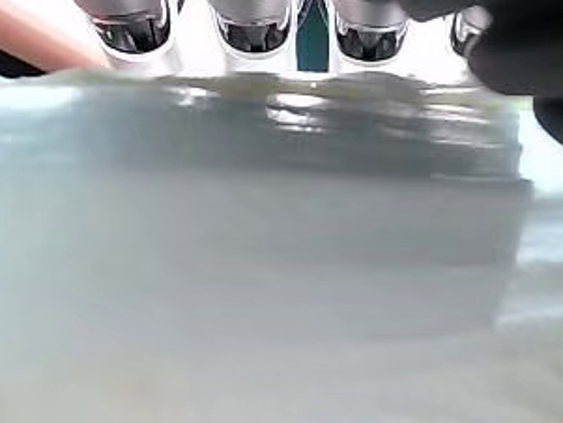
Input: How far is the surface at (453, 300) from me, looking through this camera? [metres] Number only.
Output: 0.100
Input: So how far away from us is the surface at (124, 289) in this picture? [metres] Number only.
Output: 0.093
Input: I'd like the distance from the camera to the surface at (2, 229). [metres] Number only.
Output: 0.094
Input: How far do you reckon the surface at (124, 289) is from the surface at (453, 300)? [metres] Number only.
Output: 0.055
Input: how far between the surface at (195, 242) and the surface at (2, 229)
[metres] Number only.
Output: 0.029
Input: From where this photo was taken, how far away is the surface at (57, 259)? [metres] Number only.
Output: 0.094
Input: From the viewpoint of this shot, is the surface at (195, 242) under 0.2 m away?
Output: yes
